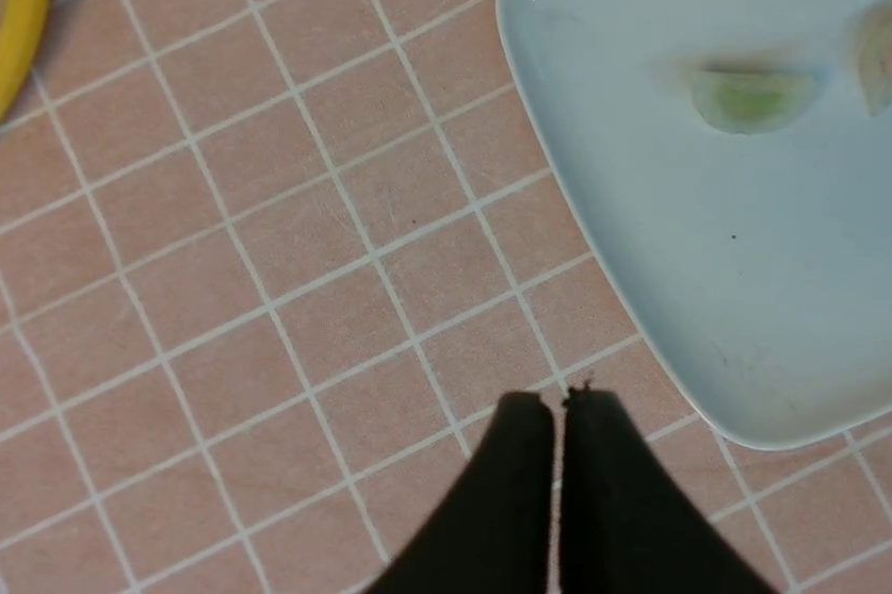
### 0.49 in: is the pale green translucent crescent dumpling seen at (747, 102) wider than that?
Yes.

